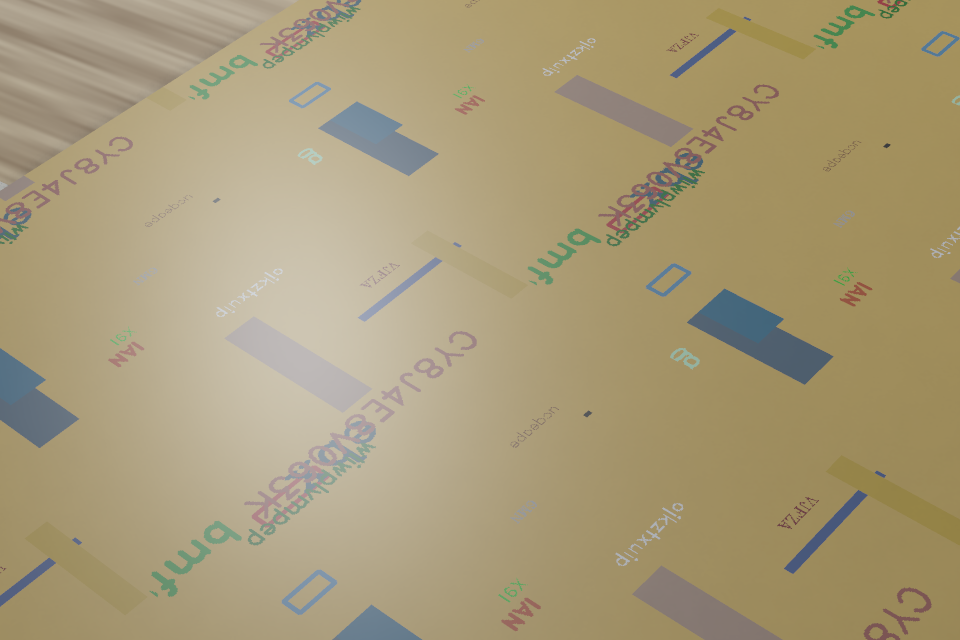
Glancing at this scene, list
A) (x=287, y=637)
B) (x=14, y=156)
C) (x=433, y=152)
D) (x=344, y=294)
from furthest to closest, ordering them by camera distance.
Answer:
(x=14, y=156) → (x=433, y=152) → (x=344, y=294) → (x=287, y=637)

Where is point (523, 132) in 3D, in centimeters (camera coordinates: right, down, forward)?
(0.8, -3.6, 36.6)

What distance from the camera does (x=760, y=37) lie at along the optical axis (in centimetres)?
38.4

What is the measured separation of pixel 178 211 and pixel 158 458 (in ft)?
0.203

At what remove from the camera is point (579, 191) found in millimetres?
352

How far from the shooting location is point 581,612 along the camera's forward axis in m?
0.282

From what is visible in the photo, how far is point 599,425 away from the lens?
30.9cm

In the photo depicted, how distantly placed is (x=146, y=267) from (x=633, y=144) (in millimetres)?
93

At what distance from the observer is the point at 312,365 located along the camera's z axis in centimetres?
32.2

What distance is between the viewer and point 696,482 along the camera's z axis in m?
0.299

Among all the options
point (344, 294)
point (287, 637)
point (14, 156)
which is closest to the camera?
point (287, 637)

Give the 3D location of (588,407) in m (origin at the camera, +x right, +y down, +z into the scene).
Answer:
(0.018, 0.014, 0.312)

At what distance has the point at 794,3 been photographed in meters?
0.392

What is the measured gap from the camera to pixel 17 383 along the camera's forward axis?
12.71 inches

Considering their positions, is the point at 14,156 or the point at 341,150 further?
the point at 14,156

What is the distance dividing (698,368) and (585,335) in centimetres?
2.0

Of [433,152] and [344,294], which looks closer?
[344,294]

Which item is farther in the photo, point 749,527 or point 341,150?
point 341,150

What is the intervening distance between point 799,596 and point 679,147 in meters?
0.107

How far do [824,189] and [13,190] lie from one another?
0.493 feet

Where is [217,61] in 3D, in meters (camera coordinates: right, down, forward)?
(-0.053, -0.052, 0.388)

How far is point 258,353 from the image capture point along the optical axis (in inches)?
12.80

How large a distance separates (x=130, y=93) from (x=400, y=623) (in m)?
0.228
